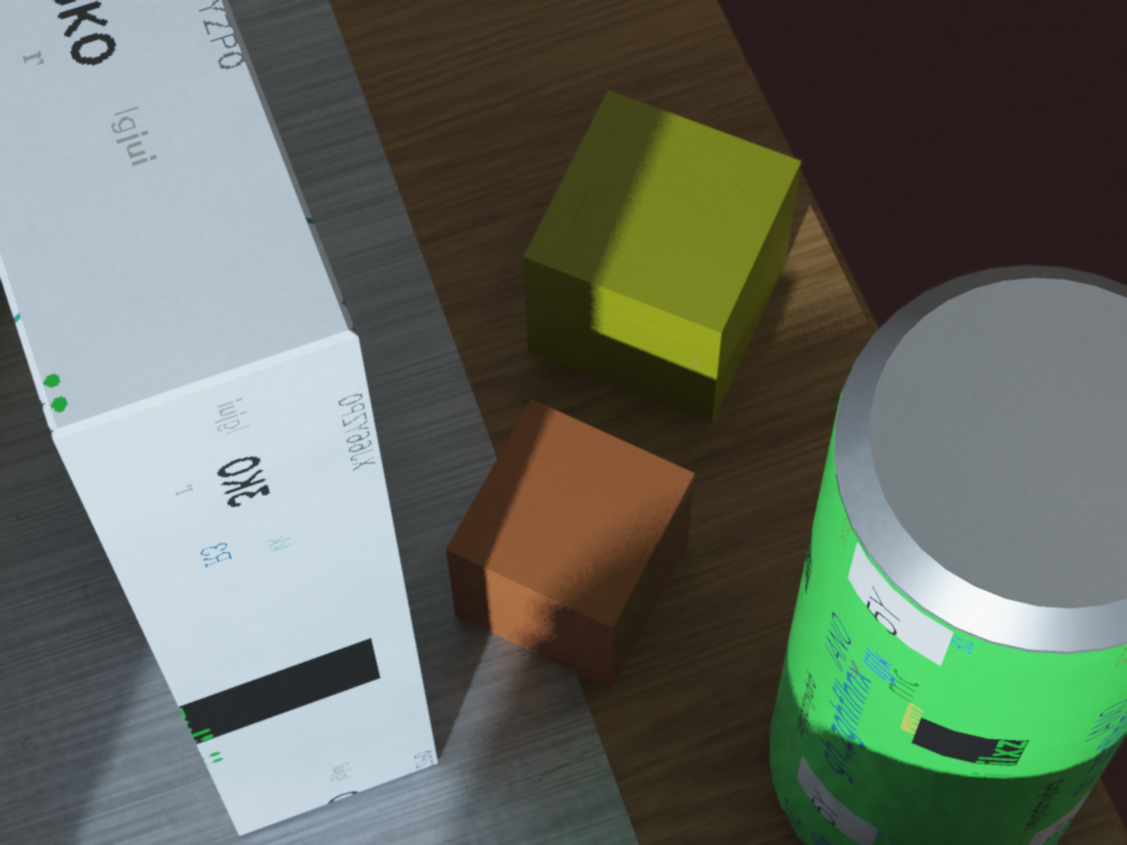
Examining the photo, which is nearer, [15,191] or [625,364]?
[15,191]

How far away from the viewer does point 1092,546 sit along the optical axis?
303 millimetres

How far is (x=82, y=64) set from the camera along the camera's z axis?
0.298 meters

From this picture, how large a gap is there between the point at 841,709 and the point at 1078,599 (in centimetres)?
6.3

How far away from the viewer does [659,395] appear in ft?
1.499

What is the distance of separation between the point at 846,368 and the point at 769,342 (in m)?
0.015

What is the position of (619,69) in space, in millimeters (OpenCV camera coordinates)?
(11, -69, 491)

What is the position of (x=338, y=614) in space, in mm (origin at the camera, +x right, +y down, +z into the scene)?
(-32, 27, 354)

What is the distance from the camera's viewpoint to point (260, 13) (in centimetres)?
49.7

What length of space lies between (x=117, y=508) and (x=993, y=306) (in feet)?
0.368

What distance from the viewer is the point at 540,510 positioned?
0.418 meters

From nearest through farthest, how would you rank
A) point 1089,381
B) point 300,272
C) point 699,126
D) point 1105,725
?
point 300,272 → point 1089,381 → point 1105,725 → point 699,126

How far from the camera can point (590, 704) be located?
436mm

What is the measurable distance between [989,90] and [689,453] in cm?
108.4

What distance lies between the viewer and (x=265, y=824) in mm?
425

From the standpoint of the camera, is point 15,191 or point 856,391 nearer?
point 15,191

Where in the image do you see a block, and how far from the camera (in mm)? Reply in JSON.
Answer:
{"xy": [570, 543], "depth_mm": 415}

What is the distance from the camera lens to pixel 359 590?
34.9 cm

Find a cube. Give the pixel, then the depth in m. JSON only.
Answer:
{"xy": [658, 255], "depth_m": 0.431}
